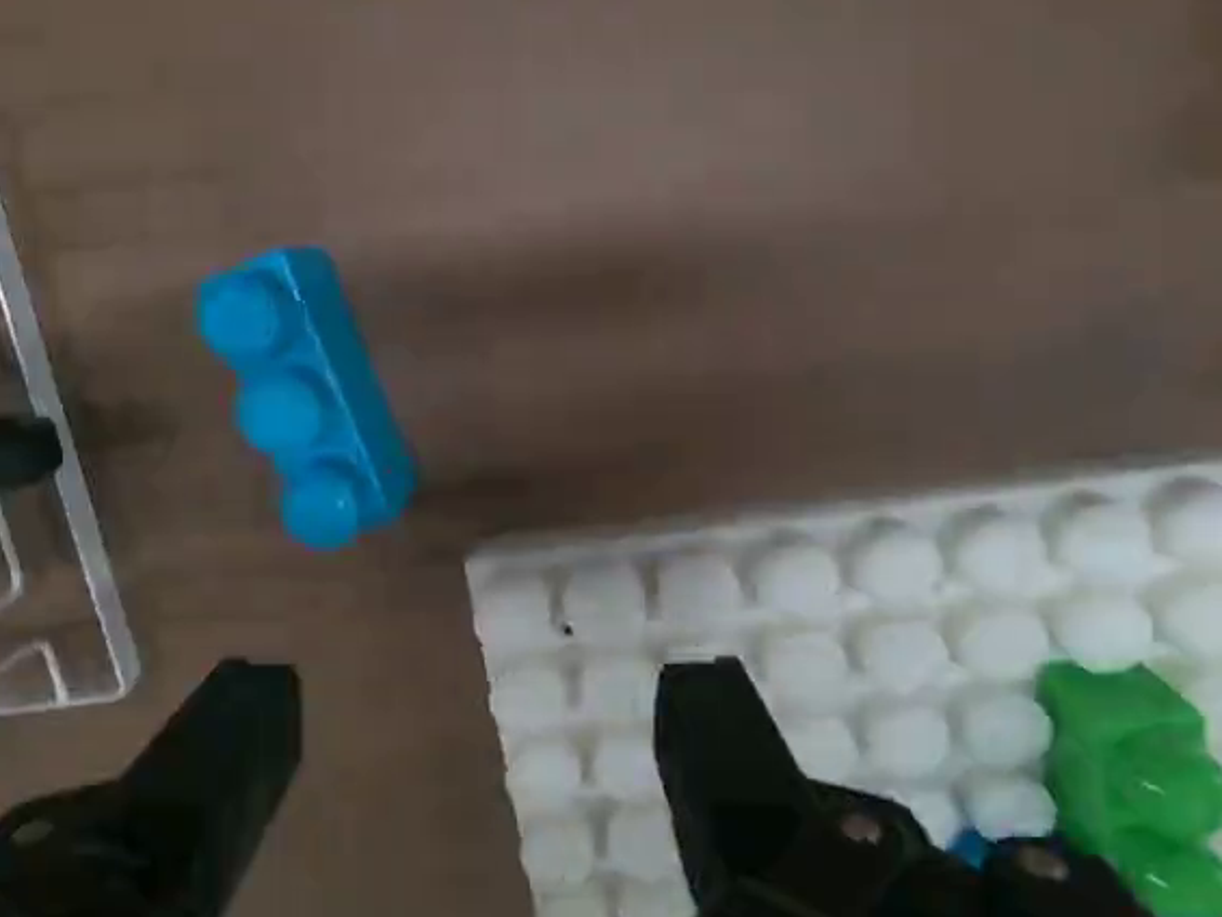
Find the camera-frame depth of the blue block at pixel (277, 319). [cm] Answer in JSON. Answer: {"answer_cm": 24.8}
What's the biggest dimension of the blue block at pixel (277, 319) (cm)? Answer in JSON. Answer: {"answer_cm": 9.1}
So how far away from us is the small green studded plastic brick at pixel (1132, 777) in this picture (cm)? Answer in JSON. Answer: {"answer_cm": 24.3}
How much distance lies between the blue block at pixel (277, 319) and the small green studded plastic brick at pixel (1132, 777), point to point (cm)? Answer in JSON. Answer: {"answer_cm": 28.6}
